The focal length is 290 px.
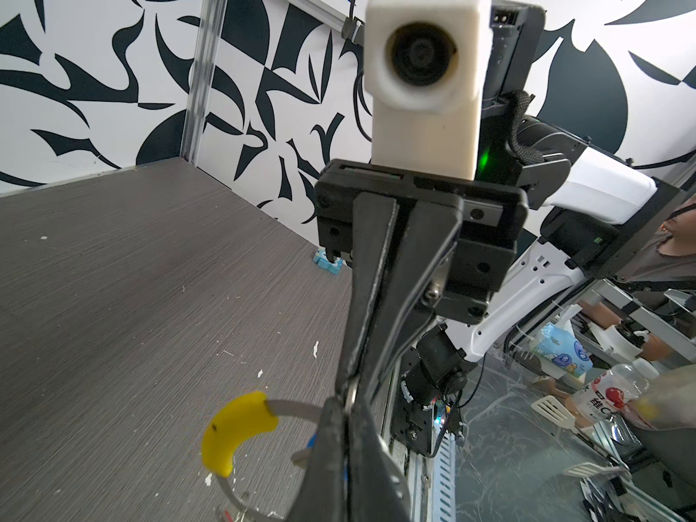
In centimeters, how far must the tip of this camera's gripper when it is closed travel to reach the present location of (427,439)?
46.8

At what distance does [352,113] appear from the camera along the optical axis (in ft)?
2.220

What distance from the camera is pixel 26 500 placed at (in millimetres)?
265

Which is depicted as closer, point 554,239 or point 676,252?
point 554,239

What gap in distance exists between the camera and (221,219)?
672mm

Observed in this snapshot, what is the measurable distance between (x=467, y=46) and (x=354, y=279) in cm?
7.6

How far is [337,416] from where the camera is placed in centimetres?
8.2

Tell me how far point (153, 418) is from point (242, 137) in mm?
653

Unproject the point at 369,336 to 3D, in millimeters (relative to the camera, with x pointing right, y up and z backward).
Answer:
(8, -25, -104)

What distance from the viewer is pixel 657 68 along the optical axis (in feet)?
1.668

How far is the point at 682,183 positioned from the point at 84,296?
3.336 feet

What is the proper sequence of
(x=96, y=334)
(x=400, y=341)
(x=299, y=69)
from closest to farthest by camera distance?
(x=400, y=341)
(x=96, y=334)
(x=299, y=69)

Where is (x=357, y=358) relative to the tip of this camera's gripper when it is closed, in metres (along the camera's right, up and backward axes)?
(0.005, 0.016, -0.006)

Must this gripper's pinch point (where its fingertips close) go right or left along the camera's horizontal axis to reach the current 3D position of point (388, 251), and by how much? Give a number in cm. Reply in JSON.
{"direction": "right", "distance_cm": 1.9}

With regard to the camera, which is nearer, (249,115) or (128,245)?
(128,245)

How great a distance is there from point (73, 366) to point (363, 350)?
423 millimetres

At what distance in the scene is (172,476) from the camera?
0.321 m

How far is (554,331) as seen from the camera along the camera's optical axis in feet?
2.420

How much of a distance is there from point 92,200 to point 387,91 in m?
0.666

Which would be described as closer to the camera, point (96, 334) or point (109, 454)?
point (109, 454)

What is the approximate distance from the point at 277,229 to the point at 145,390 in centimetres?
45.1

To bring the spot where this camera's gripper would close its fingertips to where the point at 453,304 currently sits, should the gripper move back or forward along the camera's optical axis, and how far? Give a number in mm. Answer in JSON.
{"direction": "forward", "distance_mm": 61}

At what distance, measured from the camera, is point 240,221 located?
2.296 ft

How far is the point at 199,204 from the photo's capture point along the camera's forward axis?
0.676 meters

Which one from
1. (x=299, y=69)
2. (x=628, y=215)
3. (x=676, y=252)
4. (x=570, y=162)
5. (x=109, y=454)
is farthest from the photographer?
(x=676, y=252)

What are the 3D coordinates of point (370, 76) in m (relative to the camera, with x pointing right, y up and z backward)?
(0.007, 0.055, -0.092)

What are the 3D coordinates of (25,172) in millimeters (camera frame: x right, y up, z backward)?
(-569, 145, -501)
